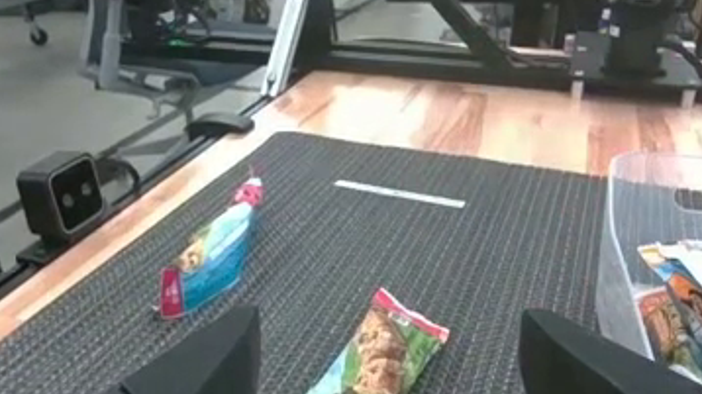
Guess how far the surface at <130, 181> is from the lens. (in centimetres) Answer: 49.3 cm.
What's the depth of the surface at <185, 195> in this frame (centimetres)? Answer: 48.5 cm.
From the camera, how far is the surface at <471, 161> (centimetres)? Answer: 54.3 cm.
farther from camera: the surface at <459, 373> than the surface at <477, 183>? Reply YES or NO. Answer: NO.
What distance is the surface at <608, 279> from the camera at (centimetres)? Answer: 32.5 cm.
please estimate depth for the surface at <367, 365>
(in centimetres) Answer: 28.9 cm.
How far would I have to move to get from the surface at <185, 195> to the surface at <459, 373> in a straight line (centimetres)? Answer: 26.4 cm.
